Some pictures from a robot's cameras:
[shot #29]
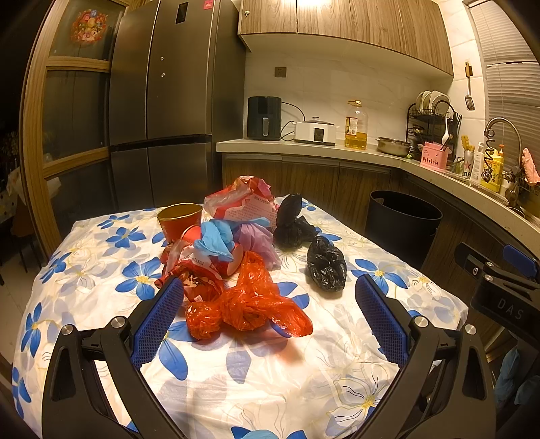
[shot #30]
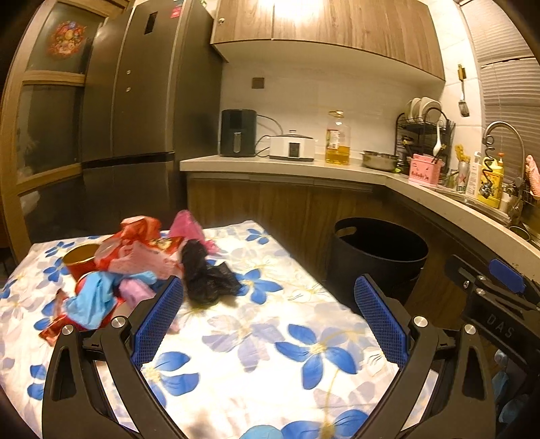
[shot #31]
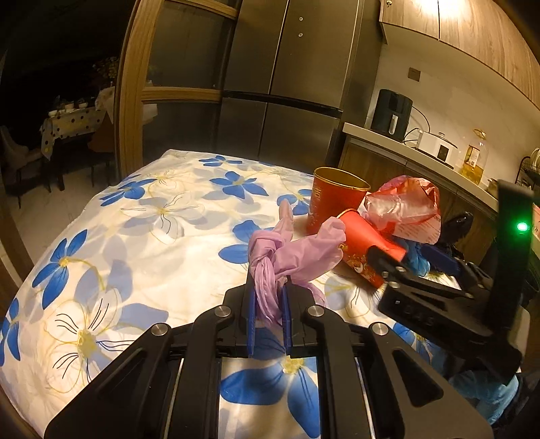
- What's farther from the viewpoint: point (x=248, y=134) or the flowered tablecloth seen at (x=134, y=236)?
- point (x=248, y=134)
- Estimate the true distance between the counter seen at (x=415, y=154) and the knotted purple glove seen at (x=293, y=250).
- 94.0 centimetres
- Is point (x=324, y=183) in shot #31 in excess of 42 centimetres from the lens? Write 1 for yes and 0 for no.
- 0
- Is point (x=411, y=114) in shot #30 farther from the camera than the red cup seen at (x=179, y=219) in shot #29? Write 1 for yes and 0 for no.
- 1
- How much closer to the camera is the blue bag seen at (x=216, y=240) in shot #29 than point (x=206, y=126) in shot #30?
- 90.5 centimetres
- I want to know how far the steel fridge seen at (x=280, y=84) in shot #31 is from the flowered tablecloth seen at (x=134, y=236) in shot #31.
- 95.3 centimetres
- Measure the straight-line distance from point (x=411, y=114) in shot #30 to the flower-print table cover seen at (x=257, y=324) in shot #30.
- 143.6 centimetres
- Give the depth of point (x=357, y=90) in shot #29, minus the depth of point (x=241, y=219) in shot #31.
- 98.8 centimetres
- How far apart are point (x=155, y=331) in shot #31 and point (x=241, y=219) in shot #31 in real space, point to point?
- 21.0 centimetres
